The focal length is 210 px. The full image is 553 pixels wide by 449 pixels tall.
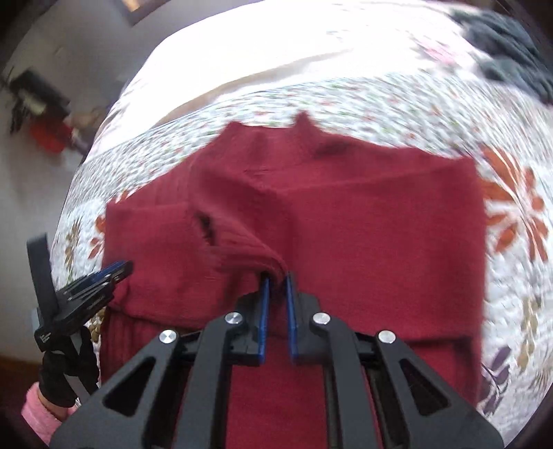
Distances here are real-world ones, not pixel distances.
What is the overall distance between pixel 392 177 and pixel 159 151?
0.38m

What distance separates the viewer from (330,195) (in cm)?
19.5

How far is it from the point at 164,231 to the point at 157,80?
634 mm

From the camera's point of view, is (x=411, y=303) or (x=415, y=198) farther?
(x=415, y=198)

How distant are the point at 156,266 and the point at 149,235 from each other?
0.151ft

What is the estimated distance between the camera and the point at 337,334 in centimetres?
6.7

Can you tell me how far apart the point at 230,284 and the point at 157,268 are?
101 millimetres

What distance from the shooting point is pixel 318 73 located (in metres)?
0.29

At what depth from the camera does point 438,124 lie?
0.19 m

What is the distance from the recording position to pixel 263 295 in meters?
0.10

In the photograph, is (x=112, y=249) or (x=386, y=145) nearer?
(x=386, y=145)

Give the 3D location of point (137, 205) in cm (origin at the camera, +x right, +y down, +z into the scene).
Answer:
(-22.1, -3.4, 28.2)

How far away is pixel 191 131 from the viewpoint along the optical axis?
0.32 m

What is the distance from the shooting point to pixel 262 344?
0.07m

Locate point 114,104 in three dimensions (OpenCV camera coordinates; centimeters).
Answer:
(-70.0, -52.9, 59.4)

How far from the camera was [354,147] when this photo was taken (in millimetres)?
206

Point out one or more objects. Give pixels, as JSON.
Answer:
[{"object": "pink sleeve", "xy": [38, 408]}]

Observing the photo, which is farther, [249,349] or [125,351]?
[125,351]
